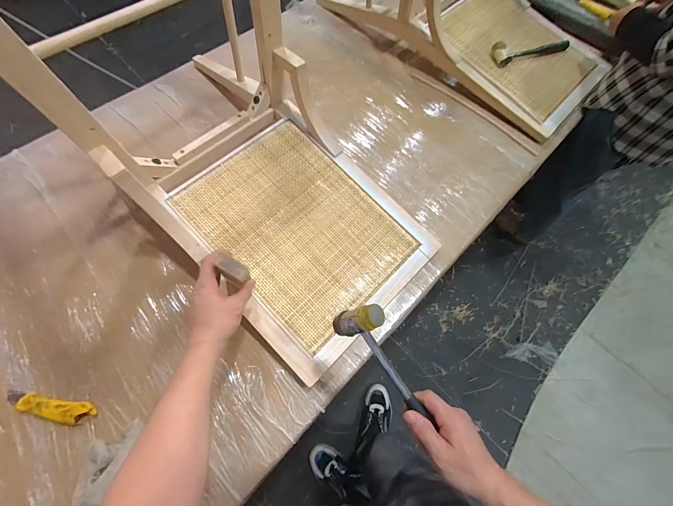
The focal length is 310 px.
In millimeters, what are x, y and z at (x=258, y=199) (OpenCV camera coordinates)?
(-173, -119, 690)

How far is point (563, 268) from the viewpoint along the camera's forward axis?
5.027 feet

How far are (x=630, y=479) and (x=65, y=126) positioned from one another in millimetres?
1980

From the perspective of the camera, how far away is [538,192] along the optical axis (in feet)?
4.476

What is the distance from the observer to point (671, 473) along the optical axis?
3.847 ft

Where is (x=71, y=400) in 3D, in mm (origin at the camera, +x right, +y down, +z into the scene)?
(-483, 268, 573)

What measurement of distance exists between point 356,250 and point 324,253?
7.3 cm

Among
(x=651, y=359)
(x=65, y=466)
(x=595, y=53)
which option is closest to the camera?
(x=65, y=466)

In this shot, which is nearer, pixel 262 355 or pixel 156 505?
pixel 156 505

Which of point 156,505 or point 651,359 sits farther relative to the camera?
point 651,359

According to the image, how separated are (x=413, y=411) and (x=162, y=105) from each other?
0.990 meters

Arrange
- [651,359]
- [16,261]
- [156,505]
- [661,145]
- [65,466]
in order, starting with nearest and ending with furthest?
[156,505], [65,466], [16,261], [661,145], [651,359]

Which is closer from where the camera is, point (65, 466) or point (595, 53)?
point (65, 466)

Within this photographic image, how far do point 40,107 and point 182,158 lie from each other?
25.2cm

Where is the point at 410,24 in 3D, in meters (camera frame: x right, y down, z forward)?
(0.226, -0.698, 0.943)

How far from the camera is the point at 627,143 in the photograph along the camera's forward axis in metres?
0.835

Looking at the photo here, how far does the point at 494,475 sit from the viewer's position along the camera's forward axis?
388mm

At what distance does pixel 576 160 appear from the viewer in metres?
1.061

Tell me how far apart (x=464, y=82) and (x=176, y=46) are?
2030mm

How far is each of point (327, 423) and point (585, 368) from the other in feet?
3.699

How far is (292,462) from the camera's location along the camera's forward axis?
46.88 inches

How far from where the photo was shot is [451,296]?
1457 mm

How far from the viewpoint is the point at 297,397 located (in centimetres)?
60.9
